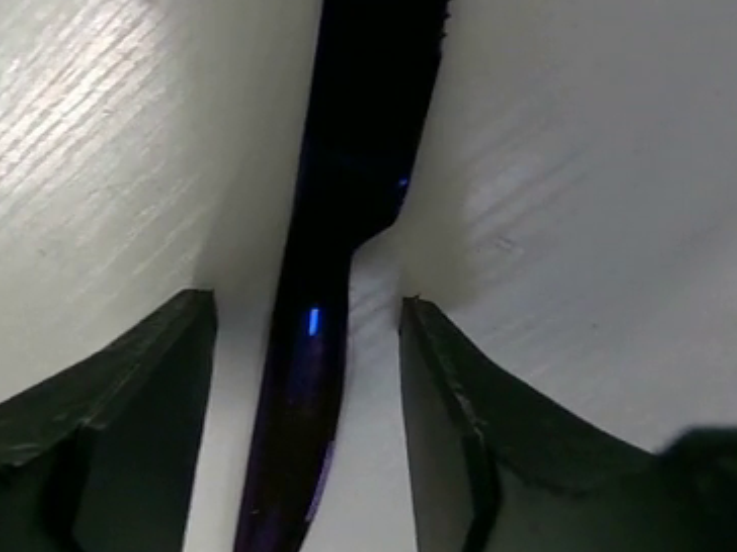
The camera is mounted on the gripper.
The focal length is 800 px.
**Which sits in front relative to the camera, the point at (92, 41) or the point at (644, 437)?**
the point at (92, 41)

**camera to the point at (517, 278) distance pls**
around 149 mm

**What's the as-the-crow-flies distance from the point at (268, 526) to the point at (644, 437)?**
around 81 mm

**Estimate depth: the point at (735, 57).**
around 130 mm

